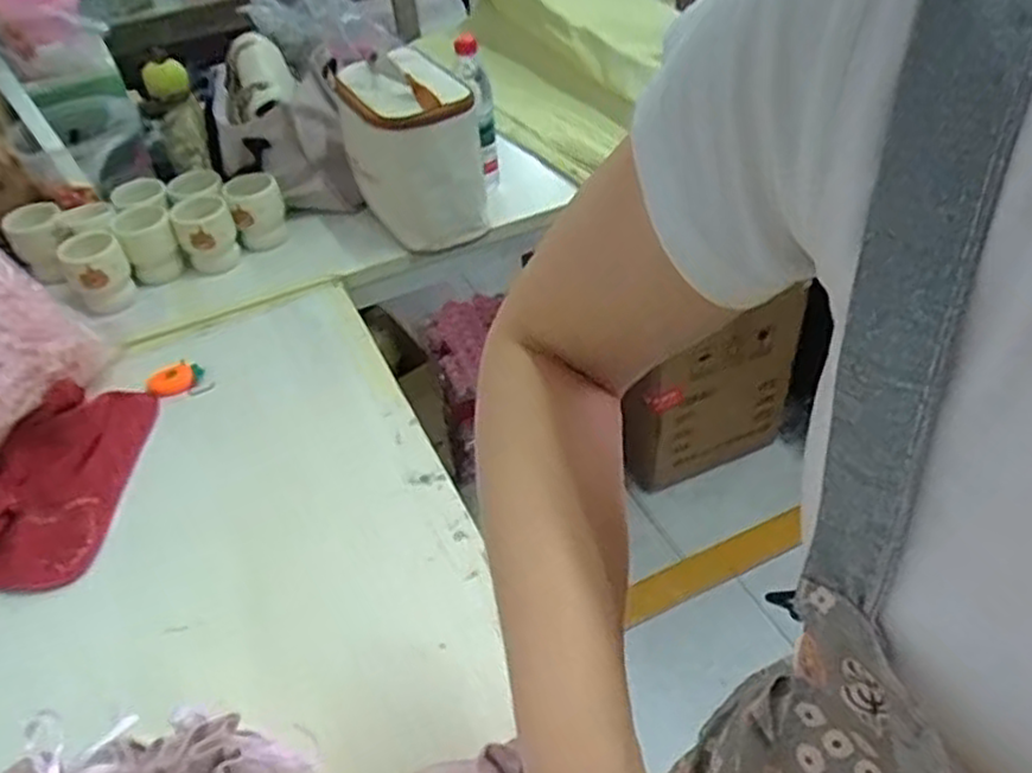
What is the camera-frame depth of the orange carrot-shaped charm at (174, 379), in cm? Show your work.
Edge pixels: (147, 392), (202, 368)
True span parallel to the image plane ≈ 7.1 cm
Span in pixels = √((202 - 147)² + (392 - 368)²) = 60 px
Focal length ≈ 810 px
Distance = focal length × true span / span in pixels = 810 × 7.1 / 60 = 95.8 cm
